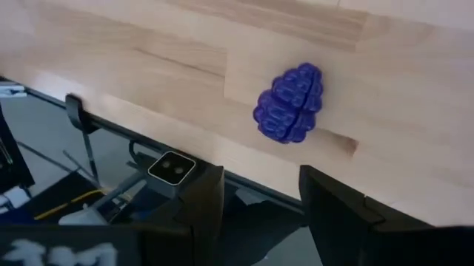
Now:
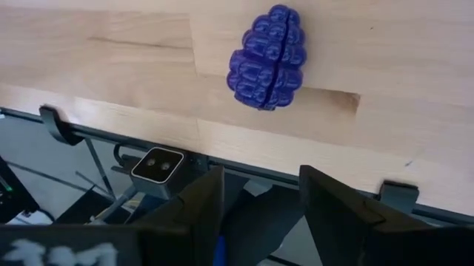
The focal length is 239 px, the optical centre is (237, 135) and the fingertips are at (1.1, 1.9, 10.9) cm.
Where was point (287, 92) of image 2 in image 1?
[302, 132]
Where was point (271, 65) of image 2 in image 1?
[294, 110]
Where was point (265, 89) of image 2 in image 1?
[285, 128]
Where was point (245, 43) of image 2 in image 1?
[275, 88]
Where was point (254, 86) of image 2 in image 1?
[277, 123]
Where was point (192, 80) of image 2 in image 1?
[217, 101]
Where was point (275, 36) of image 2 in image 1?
[301, 88]
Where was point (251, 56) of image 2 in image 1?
[278, 99]
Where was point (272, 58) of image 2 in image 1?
[296, 105]
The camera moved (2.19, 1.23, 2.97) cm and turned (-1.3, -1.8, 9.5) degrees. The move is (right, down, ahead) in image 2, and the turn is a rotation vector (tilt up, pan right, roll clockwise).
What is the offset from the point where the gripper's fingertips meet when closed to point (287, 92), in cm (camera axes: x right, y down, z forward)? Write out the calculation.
Match in image 1: (302, 132)
Lens distortion: small
With the camera's turn undone = (302, 132) rotated by (1.3, 1.8, -9.5) degrees = (308, 115)
Disparity in y = 115 - 92 = 23 px
Pixels from centre = 115 - 135 = -20 px
Depth = (focal length * move down - pixels from centre * move ahead) / disparity = (239 * 1.23 - (-20) * 2.97) / 23 = (293.97 - (-59.4)) / 23 = 353.37 / 23 = 15.4 cm
Right of the camera = (x - centre x) * depth / focal length = (287 - 237) * 15.4 / 239 = 3.2 cm
Down from the camera = (y - centre y) * depth / focal length = (92 - 135) * 15.4 / 239 = -2.8 cm
Offset = (right, down, depth) - fingertips = (3.2, -2.8, 15.4) - (1.1, 1.9, 10.9) = (2.1, -4.7, 4.5) cm
Between the fingers? no
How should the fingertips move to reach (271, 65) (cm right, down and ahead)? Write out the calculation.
Match in image 1: (294, 110)
Lens distortion: small
With the camera's turn undone = (294, 110) rotated by (1.3, 1.8, -9.5) degrees = (297, 95)
Disparity in y = 95 - 65 = 30 px
Pixels from centre = 95 - 135 = -40 px
Depth = (focal length * move down - pixels from centre * move ahead) / disparity = (239 * 1.23 - (-40) * 2.97) / 30 = (293.97 - (-118.8)) / 30 = 412.77 / 30 = 13.8 cm
Right of the camera = (x - centre x) * depth / focal length = (271 - 237) * 13.8 / 239 = 2.0 cm
Down from the camera = (y - centre y) * depth / focal length = (65 - 135) * 13.8 / 239 = -4.0 cm
Offset = (right, down, depth) - fingertips = (2.0, -4.0, 13.8) - (1.1, 1.9, 10.9) = (0.9, -5.9, 2.9) cm
Between the fingers? no
